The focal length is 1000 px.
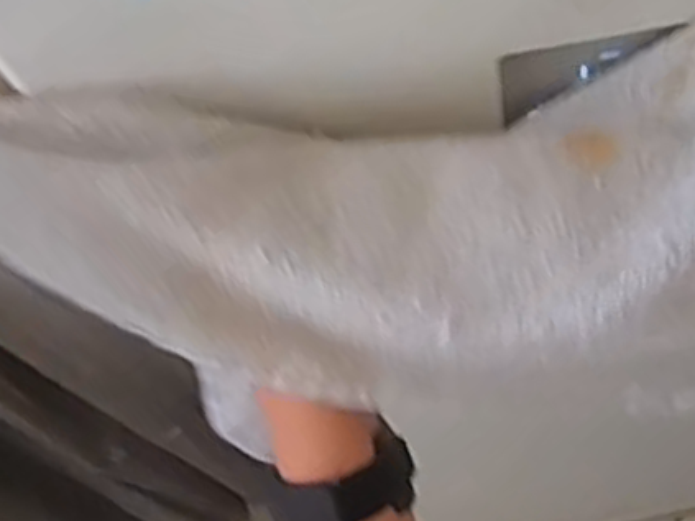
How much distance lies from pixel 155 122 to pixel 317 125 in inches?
2.46

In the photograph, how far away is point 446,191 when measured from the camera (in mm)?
362

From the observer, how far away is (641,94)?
0.384 meters

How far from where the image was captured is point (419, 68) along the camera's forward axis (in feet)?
1.265

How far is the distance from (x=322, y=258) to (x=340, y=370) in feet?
0.175

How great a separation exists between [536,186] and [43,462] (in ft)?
3.043

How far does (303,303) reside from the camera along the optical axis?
0.382 metres

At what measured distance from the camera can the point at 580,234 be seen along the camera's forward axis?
1.124 ft

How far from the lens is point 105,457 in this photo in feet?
3.961

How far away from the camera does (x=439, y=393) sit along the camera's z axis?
1.312 feet

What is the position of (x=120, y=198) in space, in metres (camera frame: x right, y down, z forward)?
(-0.078, -0.023, 0.376)

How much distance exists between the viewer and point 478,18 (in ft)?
1.183

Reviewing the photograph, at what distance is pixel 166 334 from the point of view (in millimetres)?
396

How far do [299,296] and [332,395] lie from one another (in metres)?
0.042

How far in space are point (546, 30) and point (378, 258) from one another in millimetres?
107

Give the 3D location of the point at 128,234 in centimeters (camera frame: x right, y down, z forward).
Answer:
(-7.6, -1.0, 38.1)

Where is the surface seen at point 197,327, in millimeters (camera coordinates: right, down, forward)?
(-53, 24, 393)
